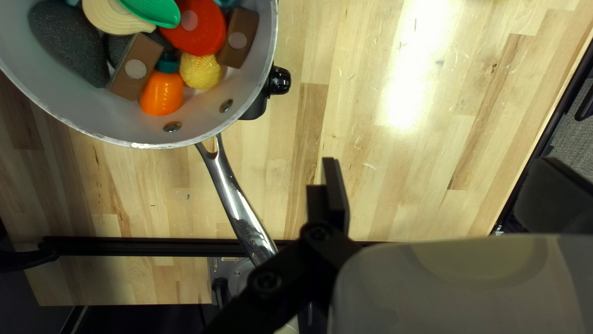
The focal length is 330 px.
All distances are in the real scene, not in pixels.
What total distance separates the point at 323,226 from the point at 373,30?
33.8cm

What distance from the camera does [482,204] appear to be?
0.533 meters

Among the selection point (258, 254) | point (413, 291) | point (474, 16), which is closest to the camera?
point (413, 291)

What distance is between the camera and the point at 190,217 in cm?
49.0

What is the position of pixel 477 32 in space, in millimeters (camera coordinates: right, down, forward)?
(217, -167, 392)

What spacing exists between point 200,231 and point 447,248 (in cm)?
47.1

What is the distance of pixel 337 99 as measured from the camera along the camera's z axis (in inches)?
16.47

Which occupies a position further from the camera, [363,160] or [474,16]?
[363,160]

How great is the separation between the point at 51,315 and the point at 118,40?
29.00 inches

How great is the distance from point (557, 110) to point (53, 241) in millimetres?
743

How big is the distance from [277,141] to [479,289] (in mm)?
385

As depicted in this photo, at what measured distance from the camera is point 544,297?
0.210 ft

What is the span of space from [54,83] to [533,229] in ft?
1.015

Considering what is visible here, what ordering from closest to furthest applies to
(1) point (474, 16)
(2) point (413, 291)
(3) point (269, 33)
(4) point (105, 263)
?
(2) point (413, 291)
(3) point (269, 33)
(1) point (474, 16)
(4) point (105, 263)

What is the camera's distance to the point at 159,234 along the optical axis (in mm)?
501

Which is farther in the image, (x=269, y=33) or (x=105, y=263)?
(x=105, y=263)

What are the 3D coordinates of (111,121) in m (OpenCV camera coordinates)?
(-0.146, -0.040, 0.259)

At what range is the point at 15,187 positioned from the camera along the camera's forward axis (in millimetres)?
438

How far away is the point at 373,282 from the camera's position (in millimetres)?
70

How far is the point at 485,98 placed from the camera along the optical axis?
43.7 centimetres

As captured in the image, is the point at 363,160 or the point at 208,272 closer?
the point at 363,160

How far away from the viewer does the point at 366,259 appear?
7.6cm

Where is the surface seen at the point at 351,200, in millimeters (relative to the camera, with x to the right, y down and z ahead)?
(85, 44, 503)
